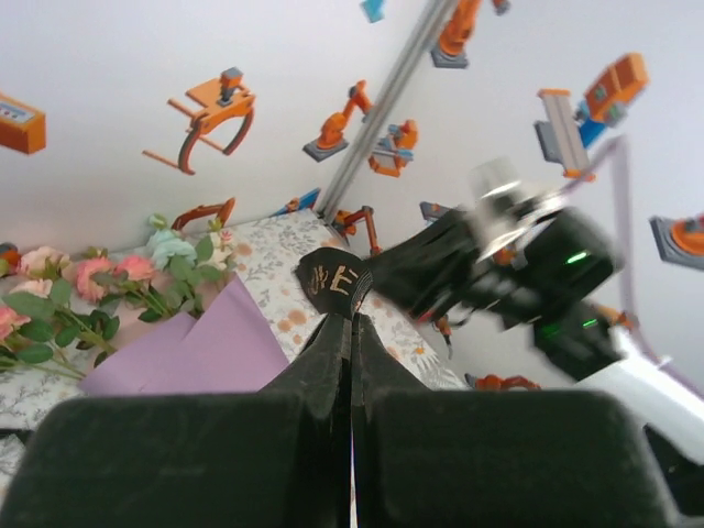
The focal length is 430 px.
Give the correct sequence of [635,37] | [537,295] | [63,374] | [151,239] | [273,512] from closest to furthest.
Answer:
[273,512], [537,295], [63,374], [635,37], [151,239]

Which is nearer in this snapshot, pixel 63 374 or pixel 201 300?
pixel 63 374

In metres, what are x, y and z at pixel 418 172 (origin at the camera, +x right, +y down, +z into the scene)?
(0.166, -0.217, 1.009)

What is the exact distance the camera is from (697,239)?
688mm

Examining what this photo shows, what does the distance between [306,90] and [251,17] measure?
205 millimetres

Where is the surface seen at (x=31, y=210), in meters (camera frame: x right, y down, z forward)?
(-0.489, -0.084, 0.659)

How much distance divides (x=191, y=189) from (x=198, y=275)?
0.569 feet

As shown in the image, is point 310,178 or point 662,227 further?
point 310,178

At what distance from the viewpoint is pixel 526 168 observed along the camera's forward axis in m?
0.84

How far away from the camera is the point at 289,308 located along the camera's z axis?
35.89 inches

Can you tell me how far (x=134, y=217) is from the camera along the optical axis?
80.4 centimetres

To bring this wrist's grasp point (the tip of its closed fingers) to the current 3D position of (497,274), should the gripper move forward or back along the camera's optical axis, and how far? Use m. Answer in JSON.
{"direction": "forward", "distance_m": 0.247}

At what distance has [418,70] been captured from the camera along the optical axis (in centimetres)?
94.7

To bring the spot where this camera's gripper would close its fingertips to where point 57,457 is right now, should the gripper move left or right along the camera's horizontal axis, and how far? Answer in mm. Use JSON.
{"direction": "left", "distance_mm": 22}

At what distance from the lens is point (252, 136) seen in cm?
84.5

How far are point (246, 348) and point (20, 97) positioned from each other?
0.48m

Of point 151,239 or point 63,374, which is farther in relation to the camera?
point 151,239

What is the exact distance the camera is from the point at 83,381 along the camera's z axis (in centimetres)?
60.1

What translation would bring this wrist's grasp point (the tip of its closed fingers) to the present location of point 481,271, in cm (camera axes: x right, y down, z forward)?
(11.6, -1.3, 22.9)

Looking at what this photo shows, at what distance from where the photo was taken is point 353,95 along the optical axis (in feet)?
3.09

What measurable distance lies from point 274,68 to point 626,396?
0.71 meters

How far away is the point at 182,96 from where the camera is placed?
68.0cm

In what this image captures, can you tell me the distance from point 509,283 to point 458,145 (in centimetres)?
60.0

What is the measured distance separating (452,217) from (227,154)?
0.58 meters

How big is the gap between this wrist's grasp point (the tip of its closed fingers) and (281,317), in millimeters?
754

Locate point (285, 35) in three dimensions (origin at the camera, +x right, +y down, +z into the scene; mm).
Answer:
(-105, -385, 718)

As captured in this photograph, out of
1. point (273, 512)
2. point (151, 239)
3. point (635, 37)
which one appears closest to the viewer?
point (273, 512)
